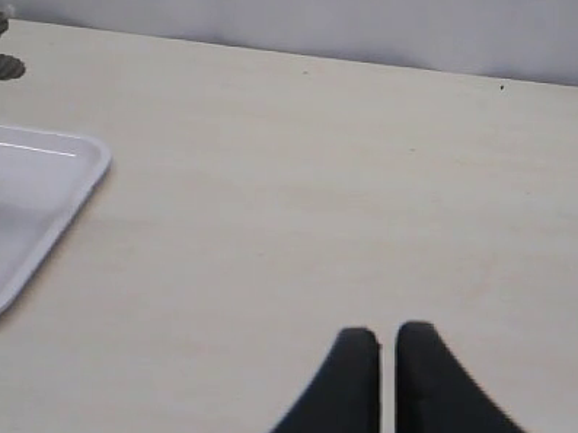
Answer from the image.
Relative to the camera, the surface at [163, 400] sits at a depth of 34 centimeters.
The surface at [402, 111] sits 62 centimeters from the camera.
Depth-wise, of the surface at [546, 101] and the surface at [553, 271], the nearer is the surface at [553, 271].
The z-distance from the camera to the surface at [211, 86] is 62 centimeters.
